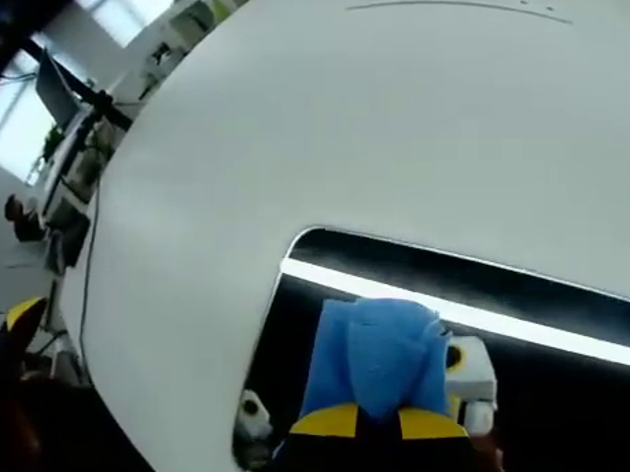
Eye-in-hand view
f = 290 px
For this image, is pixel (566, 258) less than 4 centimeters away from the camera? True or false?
false
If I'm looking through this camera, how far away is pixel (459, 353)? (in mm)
Close to 106 millimeters.
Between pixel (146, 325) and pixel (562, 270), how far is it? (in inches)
It comes to 12.3 inches.
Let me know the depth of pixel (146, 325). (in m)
The camera is 0.225 meters from pixel (146, 325).
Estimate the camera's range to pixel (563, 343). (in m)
Around 0.089 meters.
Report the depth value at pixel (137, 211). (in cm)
Roughly 31.1 centimeters from the viewpoint.
